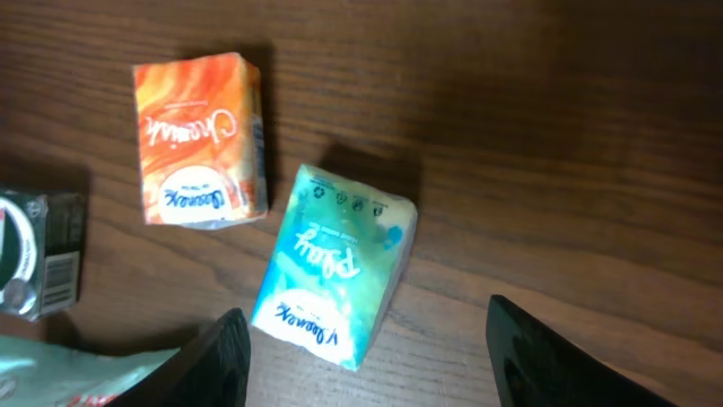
- Going by the photo, to move the orange Kleenex tissue pack to where the packet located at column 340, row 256 is, would you go right or left?
- Right.
- Is the packet narrow enough to fit between fingers with a 4 inches opening?
- Yep.
- Is the width of the orange Kleenex tissue pack larger than 1 inch?
- Yep.
- Measured from the packet, is the orange Kleenex tissue pack up or down in the camera frame?
- Up.
